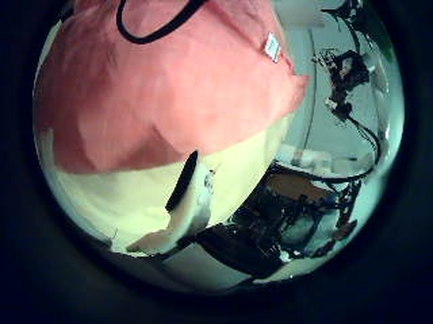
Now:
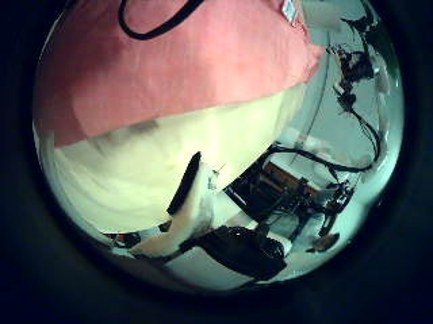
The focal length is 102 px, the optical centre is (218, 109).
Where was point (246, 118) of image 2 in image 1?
[221, 187]
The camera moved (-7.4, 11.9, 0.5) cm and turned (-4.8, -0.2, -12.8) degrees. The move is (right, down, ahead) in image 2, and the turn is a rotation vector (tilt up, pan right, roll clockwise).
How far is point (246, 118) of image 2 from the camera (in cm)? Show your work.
In image 1: (221, 187)
Lens distortion: too large to triangulate
Estimated depth ≈ 17.2 cm
